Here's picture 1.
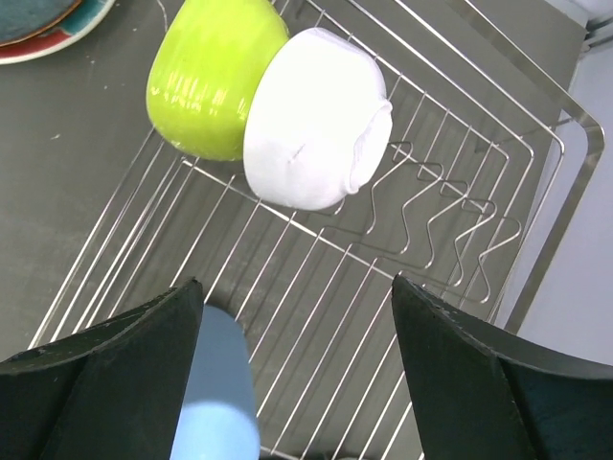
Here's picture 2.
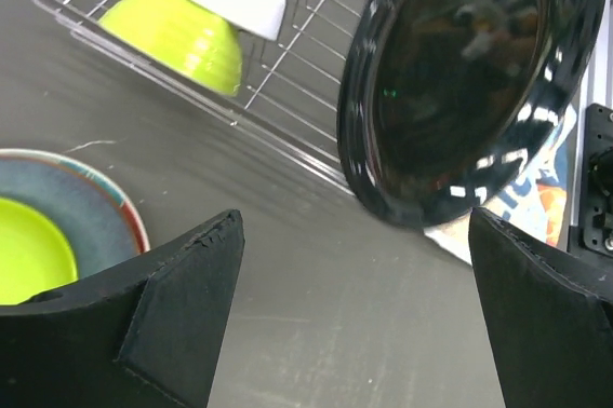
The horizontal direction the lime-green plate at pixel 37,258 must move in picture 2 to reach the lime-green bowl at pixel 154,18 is right.
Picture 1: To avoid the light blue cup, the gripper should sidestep right.
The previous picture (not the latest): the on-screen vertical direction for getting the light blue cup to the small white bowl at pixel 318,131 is up
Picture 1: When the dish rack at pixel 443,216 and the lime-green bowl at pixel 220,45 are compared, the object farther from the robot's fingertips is the dish rack.
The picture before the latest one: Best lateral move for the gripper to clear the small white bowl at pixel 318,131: left.
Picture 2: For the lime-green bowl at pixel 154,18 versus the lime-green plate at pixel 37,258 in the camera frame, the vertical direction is up.
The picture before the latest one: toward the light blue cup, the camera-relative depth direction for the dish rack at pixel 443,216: closer
